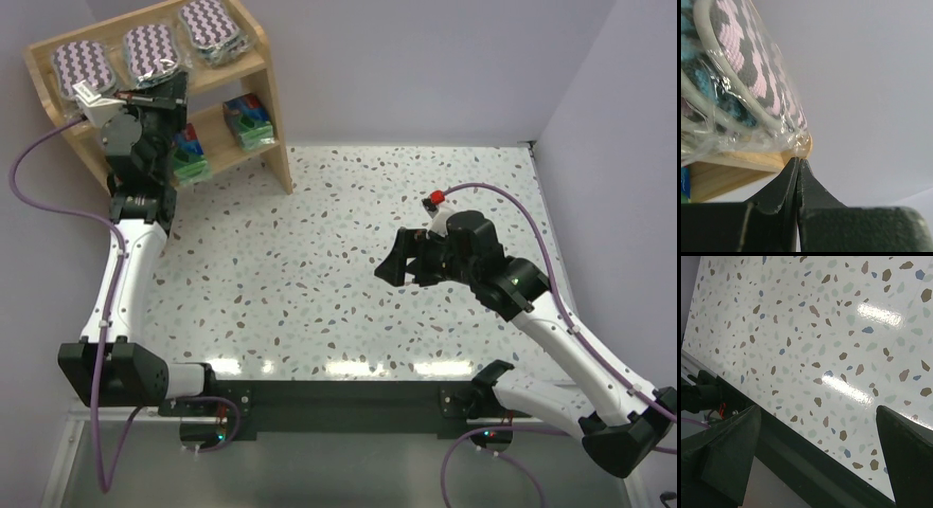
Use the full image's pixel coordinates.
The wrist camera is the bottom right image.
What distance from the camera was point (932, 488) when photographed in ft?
0.239

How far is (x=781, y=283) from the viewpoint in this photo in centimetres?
46.0

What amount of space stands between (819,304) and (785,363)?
13.4 centimetres

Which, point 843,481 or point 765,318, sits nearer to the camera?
point 843,481

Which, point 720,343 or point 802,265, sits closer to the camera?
point 802,265

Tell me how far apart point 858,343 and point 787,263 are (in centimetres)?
23.3

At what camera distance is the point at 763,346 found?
0.493 m

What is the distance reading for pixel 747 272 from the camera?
0.517 meters

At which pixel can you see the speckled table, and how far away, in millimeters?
(860, 331), 364 millimeters

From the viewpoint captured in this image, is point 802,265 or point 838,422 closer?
point 838,422

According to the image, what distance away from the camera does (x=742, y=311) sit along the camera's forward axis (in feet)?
1.746

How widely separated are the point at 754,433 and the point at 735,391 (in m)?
0.438

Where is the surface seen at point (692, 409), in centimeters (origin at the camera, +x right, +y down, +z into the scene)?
(-25.1, 6.0, 49.2)

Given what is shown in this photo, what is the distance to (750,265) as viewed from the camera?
512 mm

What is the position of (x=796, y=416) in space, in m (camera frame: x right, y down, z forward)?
(-0.021, 0.070, 0.444)

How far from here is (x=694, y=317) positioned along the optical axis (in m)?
0.649

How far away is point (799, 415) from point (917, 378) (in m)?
0.230

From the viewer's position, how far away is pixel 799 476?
0.437 metres
